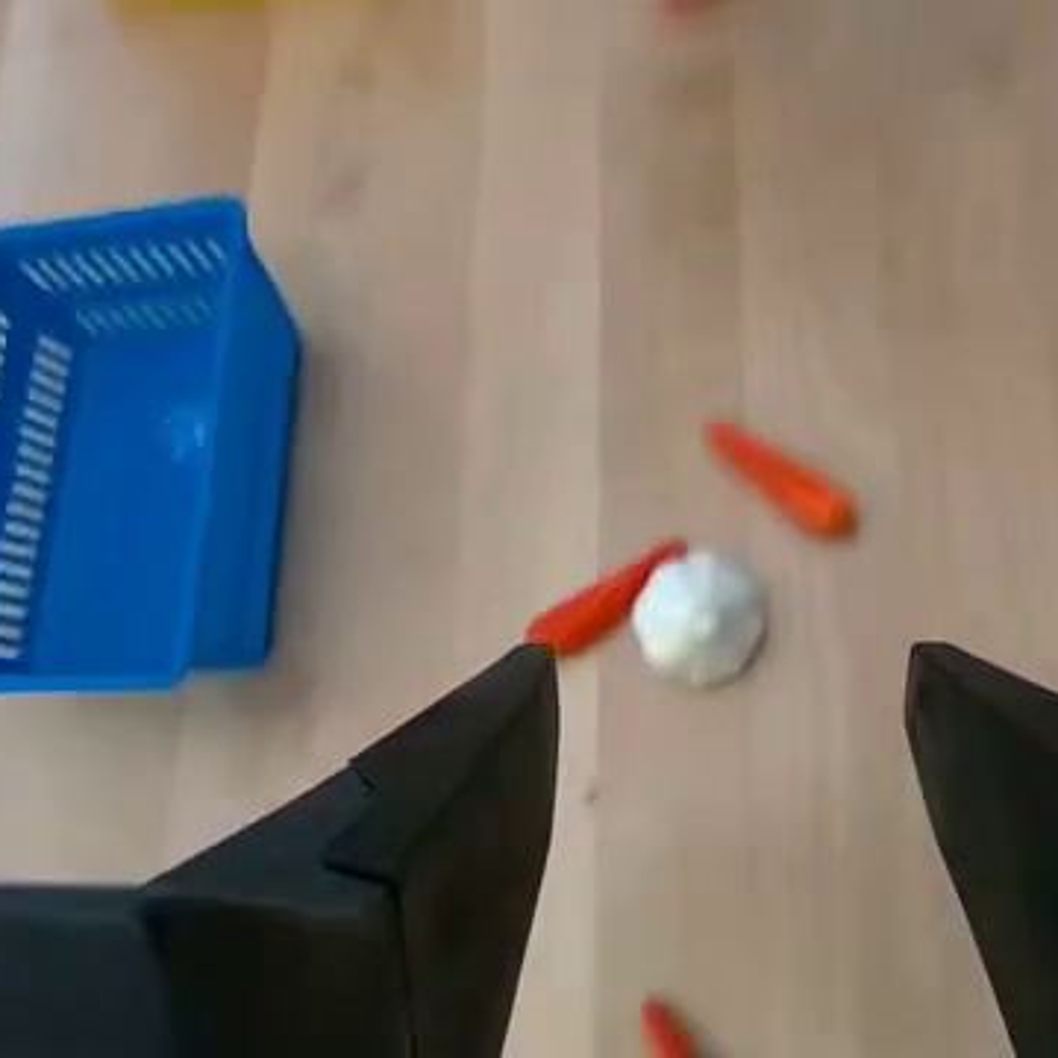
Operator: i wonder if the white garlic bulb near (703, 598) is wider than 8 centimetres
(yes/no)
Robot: No
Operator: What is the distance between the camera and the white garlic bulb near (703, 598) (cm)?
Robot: Approximately 26.1 centimetres
